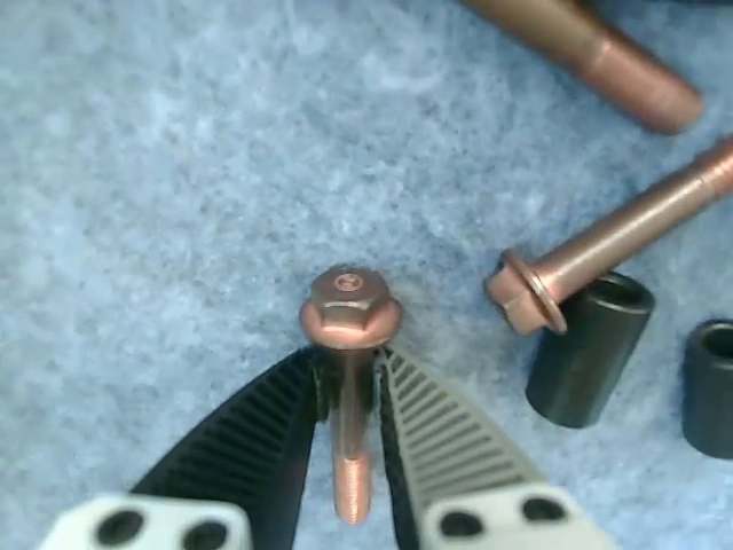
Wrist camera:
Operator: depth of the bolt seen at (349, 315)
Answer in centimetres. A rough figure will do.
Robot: Approximately 10 centimetres.
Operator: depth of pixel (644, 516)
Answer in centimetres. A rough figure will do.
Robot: Approximately 17 centimetres.
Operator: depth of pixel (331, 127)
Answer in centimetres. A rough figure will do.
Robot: Approximately 9 centimetres.
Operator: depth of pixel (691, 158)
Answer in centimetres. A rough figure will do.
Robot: Approximately 10 centimetres.
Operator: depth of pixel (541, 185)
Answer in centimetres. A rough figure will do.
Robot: Approximately 10 centimetres.
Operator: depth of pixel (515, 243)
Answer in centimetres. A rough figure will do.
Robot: Approximately 11 centimetres.
